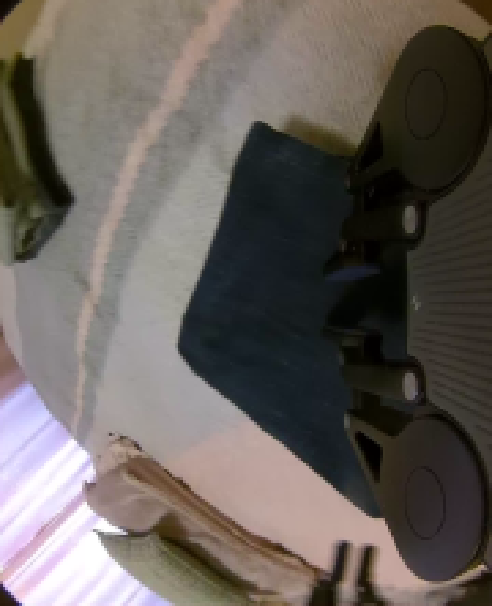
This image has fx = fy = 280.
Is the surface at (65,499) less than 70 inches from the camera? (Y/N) Y.
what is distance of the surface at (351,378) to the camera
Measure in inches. About 3.4 inches.
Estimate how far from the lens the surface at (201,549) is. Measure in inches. About 19.1 inches.
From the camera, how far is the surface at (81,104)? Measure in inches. About 7.2 inches.
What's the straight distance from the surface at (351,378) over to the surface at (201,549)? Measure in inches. About 27.6 inches.
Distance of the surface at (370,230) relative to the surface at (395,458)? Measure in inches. About 2.4 inches.
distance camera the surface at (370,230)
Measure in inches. About 2.8 inches.
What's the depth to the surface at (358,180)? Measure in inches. About 3.0 inches.
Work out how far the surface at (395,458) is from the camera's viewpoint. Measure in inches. About 2.3 inches.
